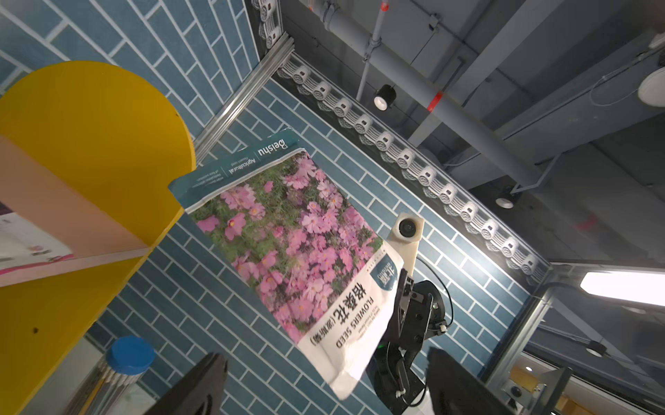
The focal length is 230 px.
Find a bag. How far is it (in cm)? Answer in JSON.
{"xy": [299, 242], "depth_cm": 15.6}
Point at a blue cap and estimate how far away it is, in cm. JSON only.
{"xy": [130, 355], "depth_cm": 38.4}
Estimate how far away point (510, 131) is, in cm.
206.3
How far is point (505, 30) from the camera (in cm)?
161.6
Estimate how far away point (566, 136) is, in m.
1.74
